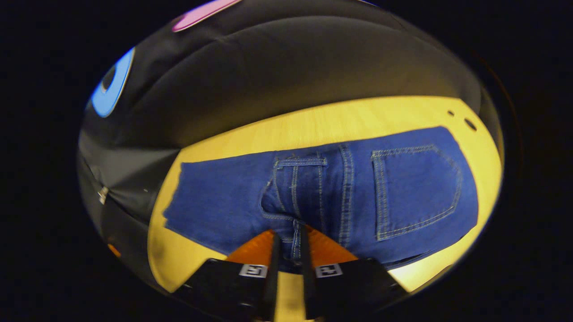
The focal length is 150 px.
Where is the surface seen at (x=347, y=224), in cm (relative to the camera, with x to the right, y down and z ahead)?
(6.7, 7.6, 13.6)

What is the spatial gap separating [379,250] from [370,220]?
0.145ft

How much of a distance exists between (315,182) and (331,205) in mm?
39

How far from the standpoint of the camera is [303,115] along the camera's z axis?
0.299m

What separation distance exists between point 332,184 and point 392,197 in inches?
3.17

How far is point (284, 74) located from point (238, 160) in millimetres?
206

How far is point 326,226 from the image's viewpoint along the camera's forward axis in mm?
145

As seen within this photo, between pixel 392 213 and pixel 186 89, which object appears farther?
pixel 186 89

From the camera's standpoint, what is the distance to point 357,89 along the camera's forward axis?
0.799 ft

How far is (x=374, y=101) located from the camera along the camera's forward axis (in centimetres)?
25.5

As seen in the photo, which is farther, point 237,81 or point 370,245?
point 237,81

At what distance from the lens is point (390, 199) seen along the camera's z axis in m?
0.132

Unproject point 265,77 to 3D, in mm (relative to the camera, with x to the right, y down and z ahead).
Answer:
(-42, -186, 220)

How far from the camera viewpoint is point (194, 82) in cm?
19.7

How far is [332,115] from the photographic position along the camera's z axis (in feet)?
0.889

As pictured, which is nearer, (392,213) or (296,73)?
(392,213)

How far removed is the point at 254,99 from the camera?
0.885 ft
